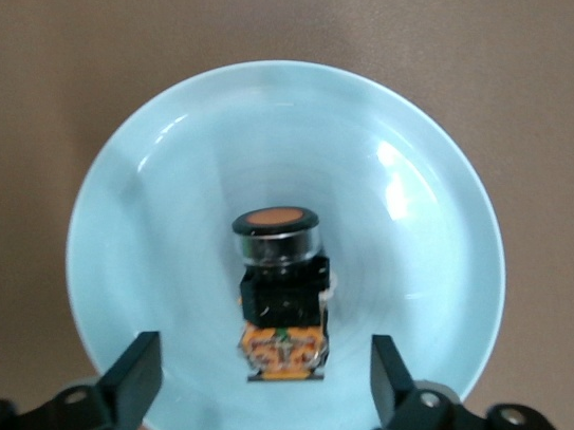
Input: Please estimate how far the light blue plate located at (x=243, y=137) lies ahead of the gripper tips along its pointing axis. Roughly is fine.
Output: 0.02 meters
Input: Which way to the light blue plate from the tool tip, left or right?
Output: Left
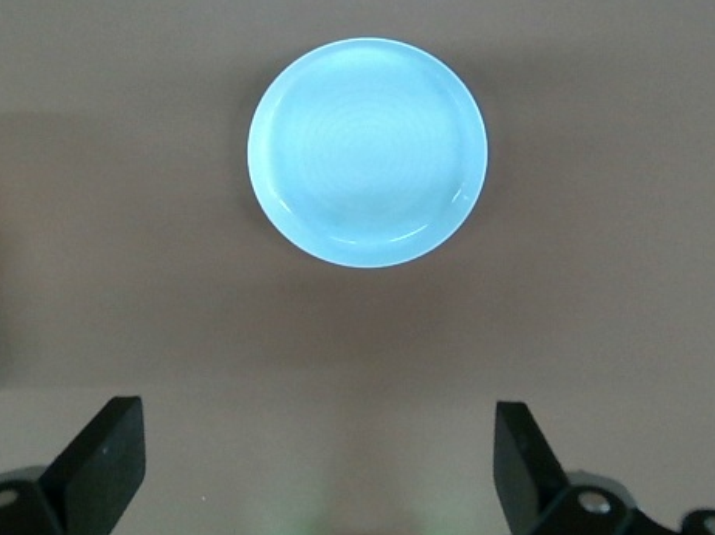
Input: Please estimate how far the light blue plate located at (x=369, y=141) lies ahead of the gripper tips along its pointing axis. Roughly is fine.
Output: 0.32 meters
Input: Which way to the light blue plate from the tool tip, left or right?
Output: Right
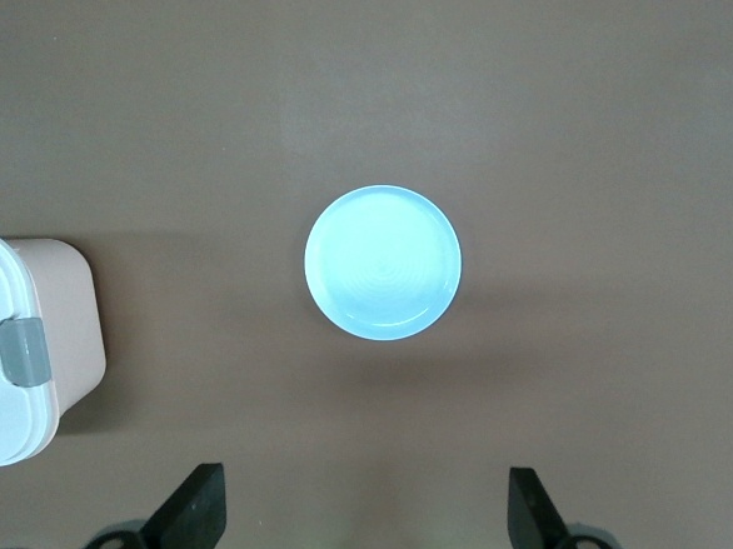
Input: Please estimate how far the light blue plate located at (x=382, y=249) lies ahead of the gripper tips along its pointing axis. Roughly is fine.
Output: 0.43 meters
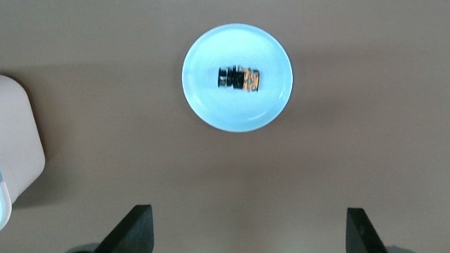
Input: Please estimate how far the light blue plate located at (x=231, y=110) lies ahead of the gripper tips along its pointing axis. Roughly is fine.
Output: 0.42 meters
